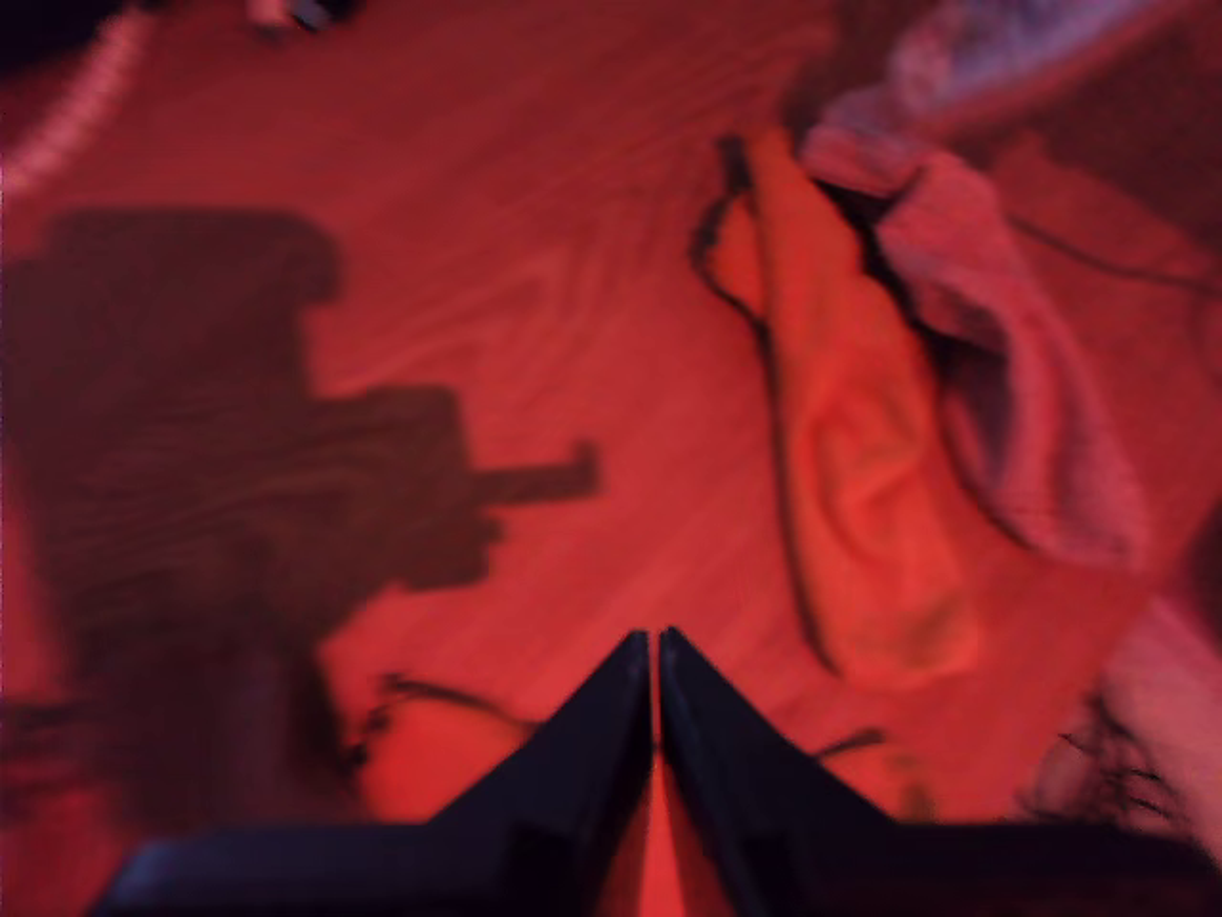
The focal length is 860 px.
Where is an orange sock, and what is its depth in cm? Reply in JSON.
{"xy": [881, 574], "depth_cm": 33.3}
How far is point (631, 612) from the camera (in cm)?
32.4
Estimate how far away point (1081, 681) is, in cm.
37.6
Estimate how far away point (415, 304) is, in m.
0.318
